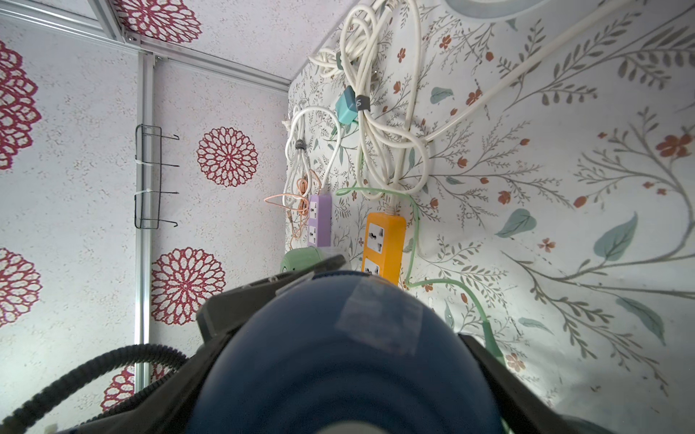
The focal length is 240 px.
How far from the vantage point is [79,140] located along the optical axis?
22.78 inches

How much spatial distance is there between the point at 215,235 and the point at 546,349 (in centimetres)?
78.4

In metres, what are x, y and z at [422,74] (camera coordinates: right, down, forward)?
(0.100, -0.164, 0.310)

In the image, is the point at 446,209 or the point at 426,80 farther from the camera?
the point at 426,80

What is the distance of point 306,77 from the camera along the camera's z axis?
2.100ft

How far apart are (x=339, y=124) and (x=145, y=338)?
72.9cm

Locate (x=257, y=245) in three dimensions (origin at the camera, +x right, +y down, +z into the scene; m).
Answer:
(-0.291, 0.102, 0.811)

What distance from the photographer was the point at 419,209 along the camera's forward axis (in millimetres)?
312

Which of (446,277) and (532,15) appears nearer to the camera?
(532,15)

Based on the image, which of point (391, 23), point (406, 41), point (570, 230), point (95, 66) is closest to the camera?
point (570, 230)

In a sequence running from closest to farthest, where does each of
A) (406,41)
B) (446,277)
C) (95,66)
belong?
1. (446,277)
2. (406,41)
3. (95,66)

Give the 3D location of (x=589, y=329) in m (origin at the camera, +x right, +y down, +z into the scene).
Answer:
(0.178, 0.079, 0.176)

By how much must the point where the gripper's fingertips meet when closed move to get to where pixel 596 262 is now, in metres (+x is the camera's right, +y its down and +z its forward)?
(0.179, -0.017, 0.078)

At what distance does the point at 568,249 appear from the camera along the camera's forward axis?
186 millimetres

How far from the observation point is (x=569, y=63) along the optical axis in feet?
0.61

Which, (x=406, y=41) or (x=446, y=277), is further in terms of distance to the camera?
(x=406, y=41)

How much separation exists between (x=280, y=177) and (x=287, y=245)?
0.23 metres

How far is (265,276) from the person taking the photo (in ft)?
2.73

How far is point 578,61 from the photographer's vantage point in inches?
7.17

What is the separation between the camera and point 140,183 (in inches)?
24.68

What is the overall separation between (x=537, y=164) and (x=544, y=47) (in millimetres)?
88

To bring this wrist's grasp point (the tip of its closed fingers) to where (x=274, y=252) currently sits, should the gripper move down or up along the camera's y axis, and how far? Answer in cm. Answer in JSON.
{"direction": "down", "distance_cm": 7.9}

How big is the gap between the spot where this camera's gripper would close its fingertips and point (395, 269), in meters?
0.25

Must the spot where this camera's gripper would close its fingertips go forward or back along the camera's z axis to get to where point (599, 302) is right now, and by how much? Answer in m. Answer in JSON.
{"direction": "forward", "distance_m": 0.076}

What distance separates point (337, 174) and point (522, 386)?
45.5 centimetres

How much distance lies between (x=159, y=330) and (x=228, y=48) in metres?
0.75

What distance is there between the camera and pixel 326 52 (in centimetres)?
47.6
